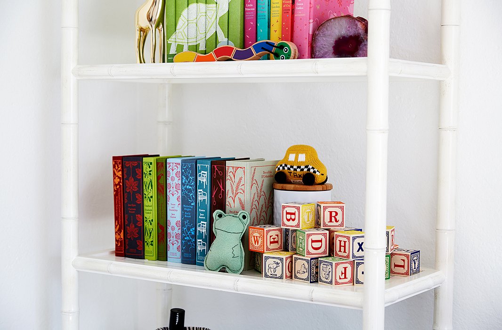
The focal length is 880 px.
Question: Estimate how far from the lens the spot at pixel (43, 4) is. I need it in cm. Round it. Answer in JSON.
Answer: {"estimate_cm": 180}

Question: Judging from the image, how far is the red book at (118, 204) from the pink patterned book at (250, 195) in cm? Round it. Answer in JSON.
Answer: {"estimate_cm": 29}

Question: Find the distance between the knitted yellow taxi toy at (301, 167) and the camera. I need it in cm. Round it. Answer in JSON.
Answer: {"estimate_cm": 165}

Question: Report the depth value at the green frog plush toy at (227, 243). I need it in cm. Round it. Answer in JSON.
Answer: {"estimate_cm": 163}

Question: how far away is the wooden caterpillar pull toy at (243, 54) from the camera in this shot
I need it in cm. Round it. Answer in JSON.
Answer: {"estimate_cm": 161}

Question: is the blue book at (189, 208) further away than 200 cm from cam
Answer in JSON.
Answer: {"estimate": false}

